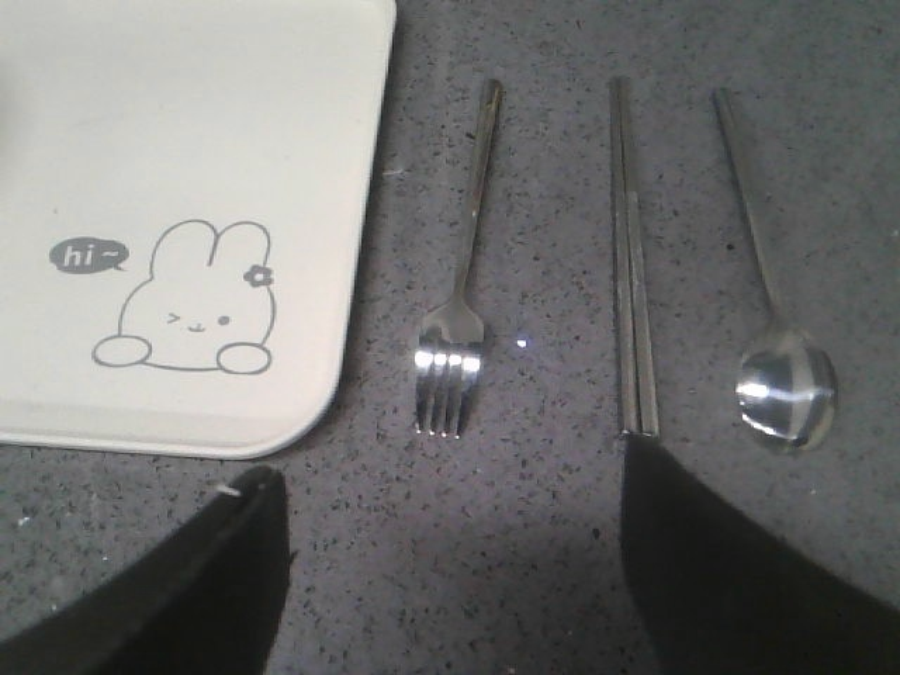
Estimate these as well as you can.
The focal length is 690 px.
Prompt: Would lining up on the spoon mean heading right?
Response: Yep.

Prompt: Robot, how far forward along the tool axis is the spoon from your fingertips?
Response: 138 mm in the pointing direction.

Prompt: fingers to the fork how far
Response: That's about 158 mm.

